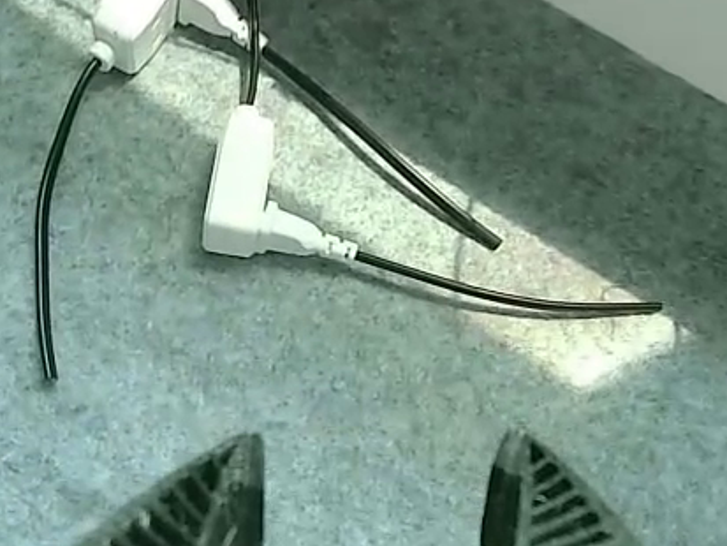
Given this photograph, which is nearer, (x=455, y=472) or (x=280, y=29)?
(x=455, y=472)

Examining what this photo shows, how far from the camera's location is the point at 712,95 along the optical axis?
1.204 ft

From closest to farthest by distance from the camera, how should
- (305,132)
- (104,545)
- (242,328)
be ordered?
(104,545)
(242,328)
(305,132)

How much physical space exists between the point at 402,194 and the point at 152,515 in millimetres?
239

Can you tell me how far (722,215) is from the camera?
347 millimetres

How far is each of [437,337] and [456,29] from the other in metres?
0.142

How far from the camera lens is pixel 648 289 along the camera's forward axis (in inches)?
13.01

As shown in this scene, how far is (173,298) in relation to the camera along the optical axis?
0.300 m

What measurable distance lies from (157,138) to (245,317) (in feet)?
0.275

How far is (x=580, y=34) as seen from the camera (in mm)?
368

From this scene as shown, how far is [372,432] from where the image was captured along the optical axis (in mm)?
294

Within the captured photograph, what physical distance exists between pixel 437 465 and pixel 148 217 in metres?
0.147

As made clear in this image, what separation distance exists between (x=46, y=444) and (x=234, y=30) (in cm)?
18.0

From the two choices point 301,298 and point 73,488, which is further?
point 301,298

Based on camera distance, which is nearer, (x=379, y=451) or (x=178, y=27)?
(x=379, y=451)

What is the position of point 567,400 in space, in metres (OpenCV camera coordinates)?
(0.079, 0.050, 0.309)

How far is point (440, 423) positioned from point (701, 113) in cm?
18.5

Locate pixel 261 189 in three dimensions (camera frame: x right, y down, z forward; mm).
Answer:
(-38, -31, 293)

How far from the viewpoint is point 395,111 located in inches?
13.47

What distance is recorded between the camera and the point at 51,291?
11.59 inches

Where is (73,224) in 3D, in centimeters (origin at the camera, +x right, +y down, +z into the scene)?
(-11.2, -1.9, 30.5)

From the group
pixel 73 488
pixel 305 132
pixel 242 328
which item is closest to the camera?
pixel 73 488

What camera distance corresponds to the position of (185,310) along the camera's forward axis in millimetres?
299
